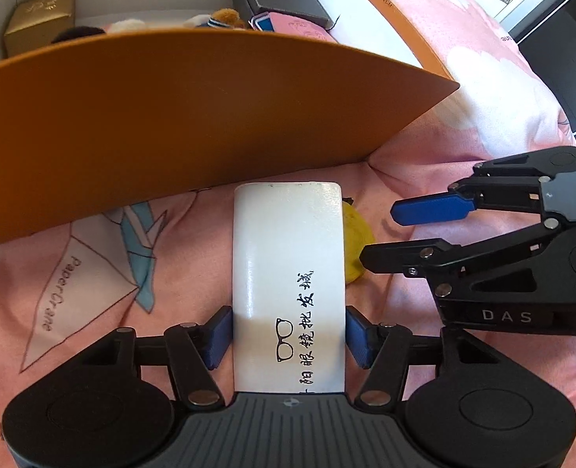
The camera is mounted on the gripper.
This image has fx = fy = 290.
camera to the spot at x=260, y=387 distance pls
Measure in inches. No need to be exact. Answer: It's about 5 inches away.
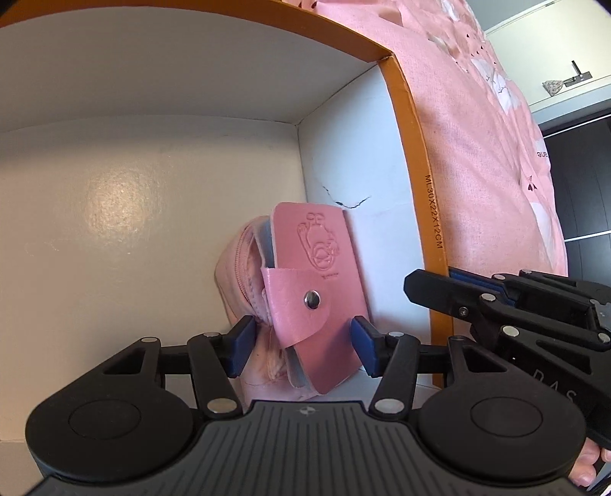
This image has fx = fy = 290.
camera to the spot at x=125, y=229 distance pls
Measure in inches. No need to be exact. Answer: It's about 6 inches away.
